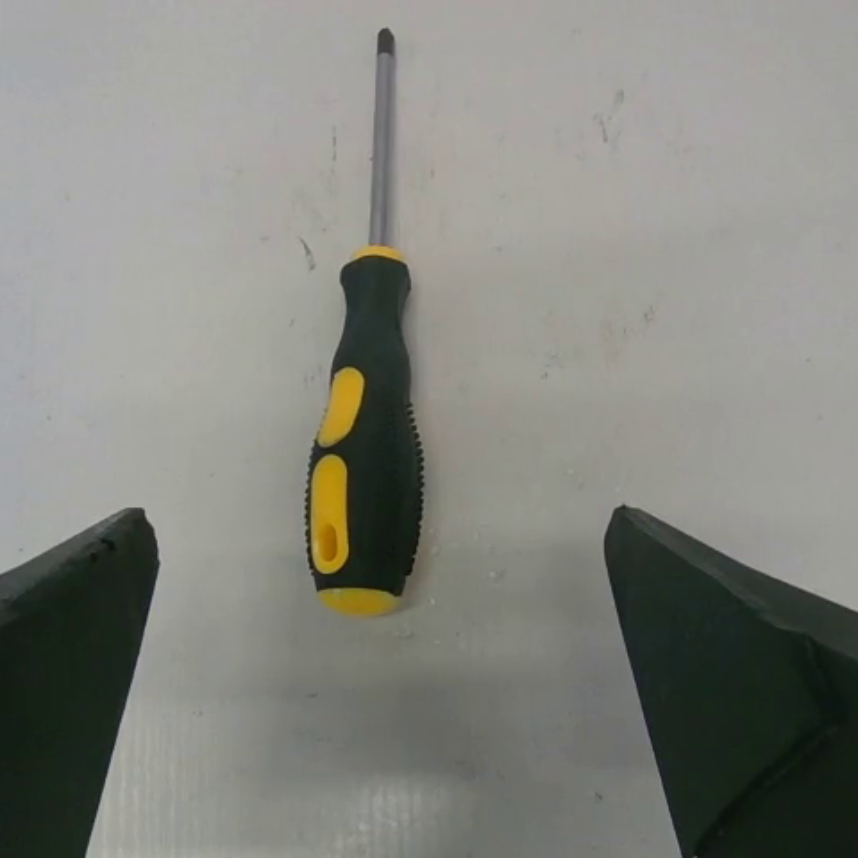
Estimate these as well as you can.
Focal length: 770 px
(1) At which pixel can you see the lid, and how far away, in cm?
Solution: Not in frame.
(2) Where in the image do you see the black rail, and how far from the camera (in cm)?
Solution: Not in frame.
